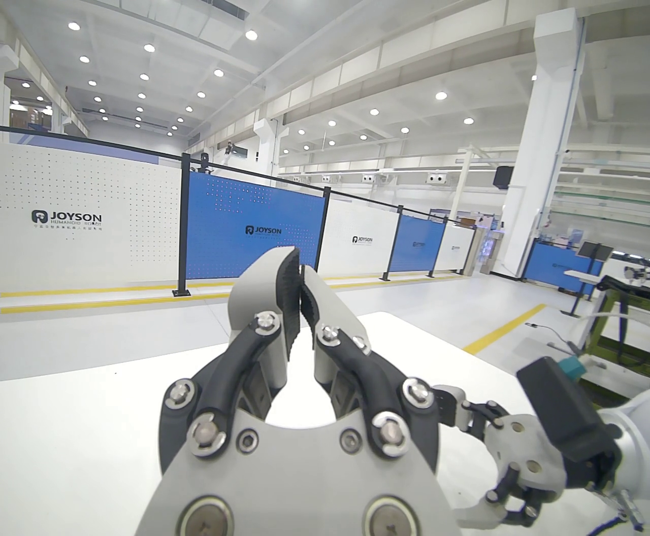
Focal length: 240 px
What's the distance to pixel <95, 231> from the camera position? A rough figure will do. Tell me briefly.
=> Relative to the camera, pixel <95, 231> sits at a depth of 5 feet.
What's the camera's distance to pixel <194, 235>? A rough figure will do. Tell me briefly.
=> Looking through the camera, pixel <194, 235> is about 7 feet away.
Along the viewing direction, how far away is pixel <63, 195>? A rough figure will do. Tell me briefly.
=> From the viewpoint of this photo, pixel <63, 195> is 5 feet away.
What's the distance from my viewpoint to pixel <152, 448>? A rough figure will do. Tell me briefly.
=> The camera sees pixel <152, 448> at a depth of 1 foot.
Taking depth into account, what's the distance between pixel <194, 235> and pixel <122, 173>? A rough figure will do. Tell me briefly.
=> Taking depth into account, pixel <194, 235> and pixel <122, 173> are 2 feet apart.
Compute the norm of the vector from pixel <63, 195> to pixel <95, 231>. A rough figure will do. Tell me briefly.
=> A string stretched from pixel <63, 195> to pixel <95, 231> would measure 1 foot.
